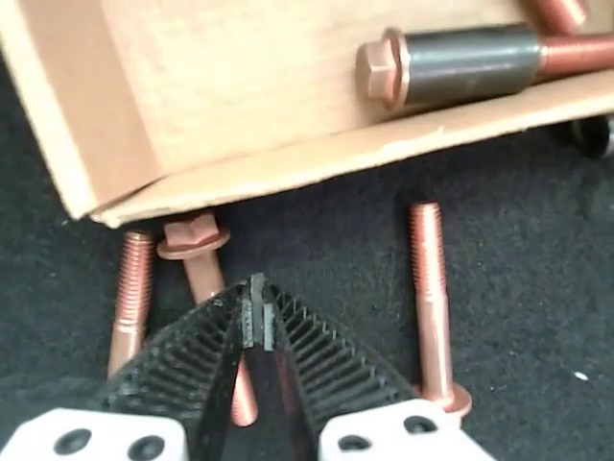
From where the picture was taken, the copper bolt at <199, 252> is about 13 centimeters away.
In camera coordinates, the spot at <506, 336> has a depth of 15 centimeters.
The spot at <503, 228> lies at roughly 14 centimeters from the camera.
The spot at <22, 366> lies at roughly 15 centimeters from the camera.
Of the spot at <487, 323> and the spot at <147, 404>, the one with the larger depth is the spot at <487, 323>.
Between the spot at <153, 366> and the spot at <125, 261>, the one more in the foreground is the spot at <153, 366>.
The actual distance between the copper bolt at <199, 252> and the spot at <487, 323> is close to 10 centimeters.
